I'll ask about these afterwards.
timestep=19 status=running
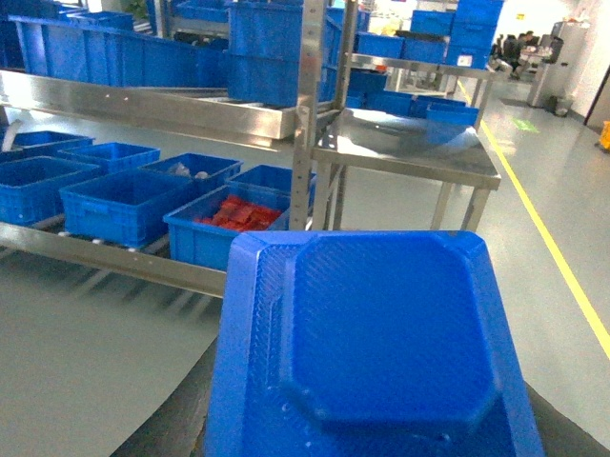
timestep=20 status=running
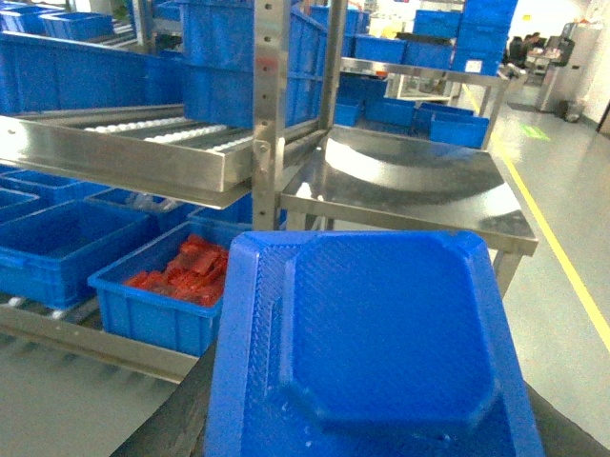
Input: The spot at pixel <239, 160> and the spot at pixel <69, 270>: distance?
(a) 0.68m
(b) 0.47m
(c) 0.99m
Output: (a)
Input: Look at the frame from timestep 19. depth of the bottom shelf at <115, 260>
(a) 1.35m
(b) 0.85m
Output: (a)
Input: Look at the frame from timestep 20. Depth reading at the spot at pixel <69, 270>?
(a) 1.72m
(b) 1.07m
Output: (b)
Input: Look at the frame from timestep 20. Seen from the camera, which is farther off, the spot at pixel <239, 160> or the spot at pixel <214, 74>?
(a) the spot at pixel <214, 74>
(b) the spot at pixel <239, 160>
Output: (a)
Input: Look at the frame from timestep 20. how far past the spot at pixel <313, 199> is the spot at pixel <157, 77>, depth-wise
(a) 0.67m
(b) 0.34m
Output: (b)
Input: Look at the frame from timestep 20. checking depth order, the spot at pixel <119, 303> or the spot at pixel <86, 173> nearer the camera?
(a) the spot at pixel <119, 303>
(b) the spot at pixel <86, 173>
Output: (b)
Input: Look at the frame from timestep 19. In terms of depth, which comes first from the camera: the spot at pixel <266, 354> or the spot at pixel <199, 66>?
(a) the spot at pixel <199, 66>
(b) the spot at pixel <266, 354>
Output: (b)
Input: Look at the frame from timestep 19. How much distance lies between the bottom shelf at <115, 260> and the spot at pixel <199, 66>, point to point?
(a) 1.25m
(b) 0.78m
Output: (b)
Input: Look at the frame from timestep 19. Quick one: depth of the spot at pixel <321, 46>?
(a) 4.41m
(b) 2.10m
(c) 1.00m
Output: (c)
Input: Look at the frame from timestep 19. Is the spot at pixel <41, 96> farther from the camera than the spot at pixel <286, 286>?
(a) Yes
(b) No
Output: (a)
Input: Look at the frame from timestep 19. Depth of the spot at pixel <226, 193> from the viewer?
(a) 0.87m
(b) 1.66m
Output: (b)
